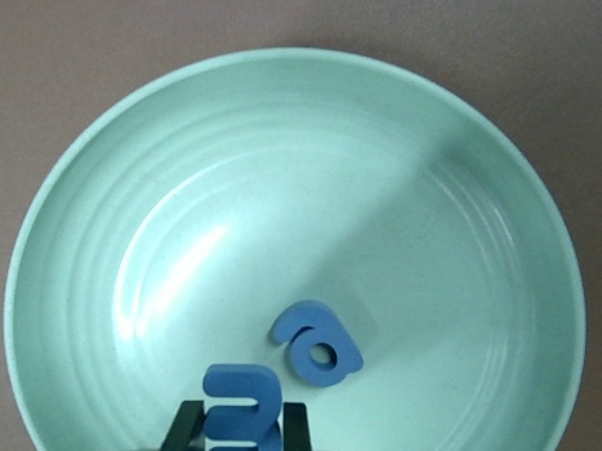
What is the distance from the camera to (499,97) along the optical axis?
187 millimetres

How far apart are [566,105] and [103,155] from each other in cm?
16.5

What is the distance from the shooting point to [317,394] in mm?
194

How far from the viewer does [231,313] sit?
19.0 cm

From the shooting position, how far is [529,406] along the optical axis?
0.591ft

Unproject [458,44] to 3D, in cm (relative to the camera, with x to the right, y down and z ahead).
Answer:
(5.6, -6.4, 18.5)

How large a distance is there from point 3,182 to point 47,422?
3.68 inches

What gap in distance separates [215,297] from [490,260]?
102 mm

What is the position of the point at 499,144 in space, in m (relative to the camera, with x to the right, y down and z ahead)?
(0.061, -0.025, 0.160)

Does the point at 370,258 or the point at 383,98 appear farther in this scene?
the point at 370,258

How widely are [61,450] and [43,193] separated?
0.096 meters

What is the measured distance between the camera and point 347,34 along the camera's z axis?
0.184 meters

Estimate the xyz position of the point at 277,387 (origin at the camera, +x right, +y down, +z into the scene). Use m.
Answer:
(-0.007, 0.047, 0.143)

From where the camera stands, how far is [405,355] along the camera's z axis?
0.629 feet

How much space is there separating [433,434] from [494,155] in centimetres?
10.9

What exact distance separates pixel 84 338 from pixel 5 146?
3.15 inches

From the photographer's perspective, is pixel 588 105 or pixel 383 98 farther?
pixel 588 105

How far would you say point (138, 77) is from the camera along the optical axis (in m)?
0.185

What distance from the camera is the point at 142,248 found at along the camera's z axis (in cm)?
18.7

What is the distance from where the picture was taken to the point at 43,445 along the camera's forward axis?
0.566 feet
